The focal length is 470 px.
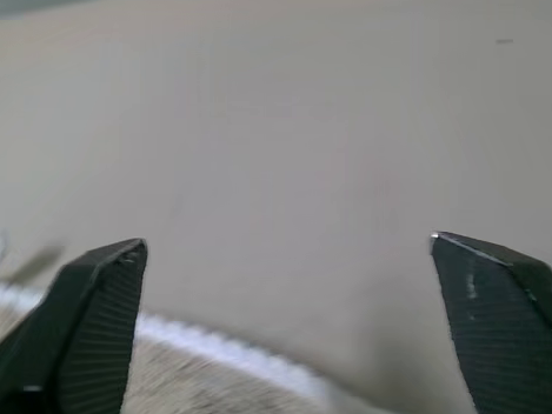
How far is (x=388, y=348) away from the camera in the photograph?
16.6 cm

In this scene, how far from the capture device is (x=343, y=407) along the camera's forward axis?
15.2 centimetres

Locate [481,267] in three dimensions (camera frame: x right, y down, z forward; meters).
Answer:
(0.036, 0.011, 0.084)

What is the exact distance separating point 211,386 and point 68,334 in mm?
114

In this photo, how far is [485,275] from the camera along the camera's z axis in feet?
0.272

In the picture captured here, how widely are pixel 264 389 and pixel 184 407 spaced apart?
0.096 feet

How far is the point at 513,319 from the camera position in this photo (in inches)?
2.90

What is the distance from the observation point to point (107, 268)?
0.253 feet

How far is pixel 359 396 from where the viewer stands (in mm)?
154

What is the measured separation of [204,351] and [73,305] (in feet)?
0.386

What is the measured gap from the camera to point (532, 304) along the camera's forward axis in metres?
0.070

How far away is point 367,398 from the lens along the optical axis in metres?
0.153

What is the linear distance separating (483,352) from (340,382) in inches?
3.39

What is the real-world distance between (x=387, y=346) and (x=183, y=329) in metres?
0.080

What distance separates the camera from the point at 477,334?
0.277 feet

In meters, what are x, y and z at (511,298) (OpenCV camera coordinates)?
(0.037, 0.014, 0.075)

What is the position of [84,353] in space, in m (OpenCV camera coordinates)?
(-0.027, 0.021, 0.064)
